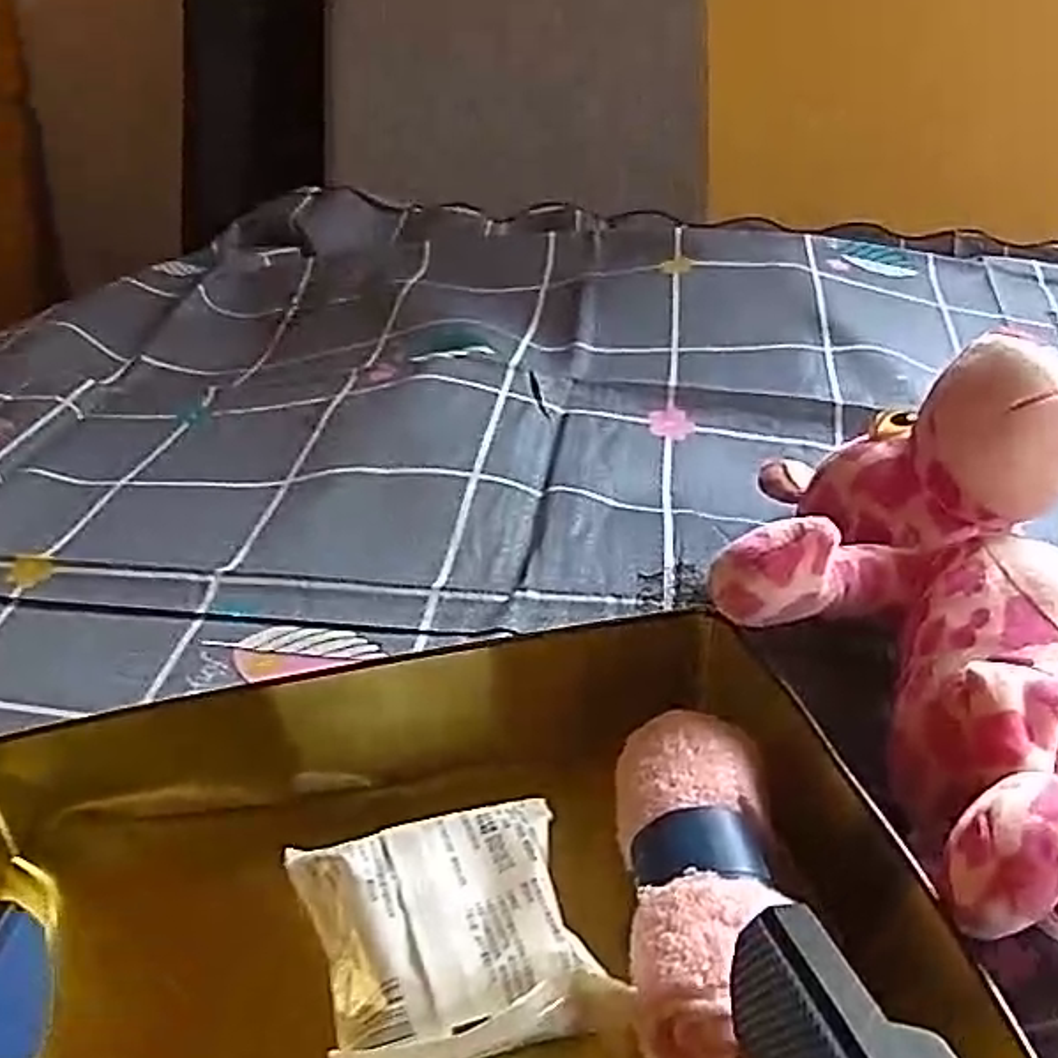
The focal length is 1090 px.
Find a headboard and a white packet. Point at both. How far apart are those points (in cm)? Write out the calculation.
Headboard: pixel (839, 60), depth ≈ 84.0 cm
White packet: pixel (451, 944), depth ≈ 28.8 cm
Offset in the image plane ≈ 72.1 cm
Depth offset = 84.0 − 28.8 = 55.2 cm
Distance = √(offset in the image plane² + depth offset²) = √(72.1² + 55.2²) = 90.8 cm
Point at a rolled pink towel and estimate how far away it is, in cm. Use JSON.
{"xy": [689, 873], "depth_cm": 28.8}
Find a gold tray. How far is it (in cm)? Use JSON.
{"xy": [115, 802], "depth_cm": 38.1}
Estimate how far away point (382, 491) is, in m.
0.565
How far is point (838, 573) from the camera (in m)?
0.358
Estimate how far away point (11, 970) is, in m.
0.104
